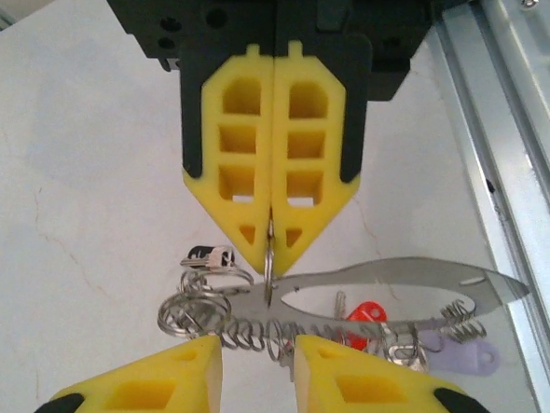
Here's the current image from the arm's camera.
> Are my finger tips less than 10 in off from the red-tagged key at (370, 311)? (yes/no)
yes
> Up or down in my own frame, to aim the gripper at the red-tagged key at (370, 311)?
It's down.
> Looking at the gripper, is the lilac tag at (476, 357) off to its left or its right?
Right.
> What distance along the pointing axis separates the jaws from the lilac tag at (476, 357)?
9.9 cm or so.
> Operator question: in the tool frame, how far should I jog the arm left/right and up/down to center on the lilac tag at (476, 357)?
It's 13.8 cm to the right and 10.6 cm down in the gripper's frame.
